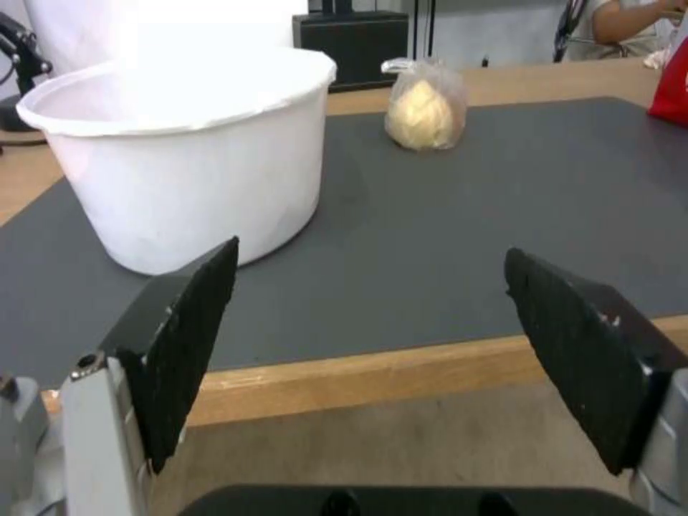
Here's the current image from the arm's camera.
Is the gap between the camera and the point at (102,104) smaller than 16 centimeters?
no

how far away is the point at (46,319) from the camera in this shot
Use cm.
22.8

how much further is the point at (528,92) than the point at (297,79) from the cam
Use cm.
27.7

How far back from the lens is the point at (33,252), in cm?
28.6

